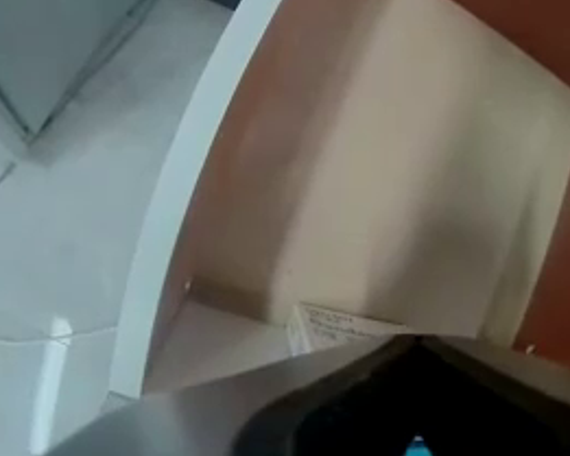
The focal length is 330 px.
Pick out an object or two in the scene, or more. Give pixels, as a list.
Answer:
- open drawer [418, 156]

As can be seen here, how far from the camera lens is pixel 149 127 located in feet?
2.131

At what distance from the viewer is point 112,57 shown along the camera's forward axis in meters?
0.662

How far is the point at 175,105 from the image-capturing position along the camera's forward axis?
664mm

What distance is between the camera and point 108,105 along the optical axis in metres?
0.646

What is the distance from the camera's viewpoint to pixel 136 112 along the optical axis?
65.1 centimetres

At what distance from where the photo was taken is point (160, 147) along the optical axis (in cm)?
64.5

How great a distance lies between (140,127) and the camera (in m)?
0.647

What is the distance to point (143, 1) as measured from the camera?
27.07 inches
